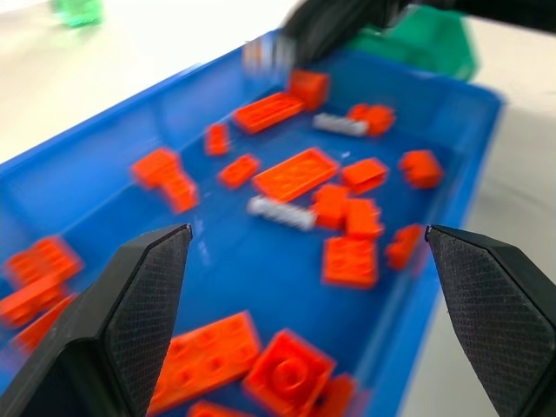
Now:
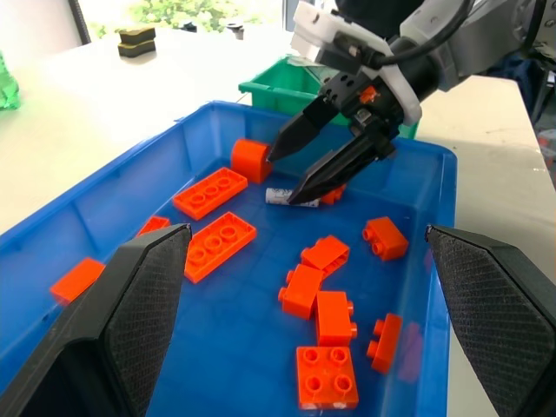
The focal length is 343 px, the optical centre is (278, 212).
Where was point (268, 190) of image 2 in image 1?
[321, 115]
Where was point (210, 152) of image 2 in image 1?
[269, 77]
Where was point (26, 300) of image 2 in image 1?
[114, 170]
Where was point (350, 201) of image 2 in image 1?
[397, 132]
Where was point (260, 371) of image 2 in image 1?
[295, 251]
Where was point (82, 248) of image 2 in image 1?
[157, 138]
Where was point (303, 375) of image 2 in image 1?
[330, 257]
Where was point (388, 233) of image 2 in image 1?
[425, 164]
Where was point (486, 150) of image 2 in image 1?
[543, 109]
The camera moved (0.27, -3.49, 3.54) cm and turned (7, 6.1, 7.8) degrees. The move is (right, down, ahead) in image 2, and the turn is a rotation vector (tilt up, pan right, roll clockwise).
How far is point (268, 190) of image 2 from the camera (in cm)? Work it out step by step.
Match in image 1: (321, 115)
Lens distortion: small
With the camera's turn undone = (321, 115) rotated by (-7, -6.1, -7.8) degrees = (273, 157)
Disparity in y = 157 − 190 = -33 px
Pixels from centre = 157 − 212 = -55 px
Depth = (focal length × move down − pixels from centre × move ahead) / disparity = (343 × (-3.49) − (-55) × 3.54) / (-33) = (-1197.07 − (-194.7)) / (-33) = -1002.37 / (-33) = 30.4 cm
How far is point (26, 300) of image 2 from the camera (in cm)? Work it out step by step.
Match in image 1: (114, 170)
Lens distortion: small
With the camera's turn undone = (114, 170) rotated by (-7, -6.1, -7.8) degrees = (66, 237)
Disparity in y = 237 − 300 = -63 px
Pixels from centre = 237 − 212 = 25 px
Depth = (focal length × move down − pixels from centre × move ahead) / disparity = (343 × (-3.49) − 25 × 3.54) / (-63) = (-1197.07 − 88.5) / (-63) = -1285.57 / (-63) = 20.4 cm
